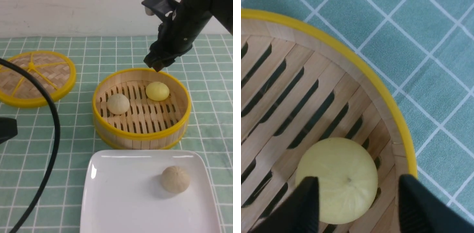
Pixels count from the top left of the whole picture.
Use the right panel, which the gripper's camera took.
In this image, the depth of the yellow bun at (340,171) is roughly 17.7 cm.
In this image, the depth of the point at (245,50) is roughly 21.1 cm.
In this image, the depth of the point at (418,11) is roughly 26.1 cm.
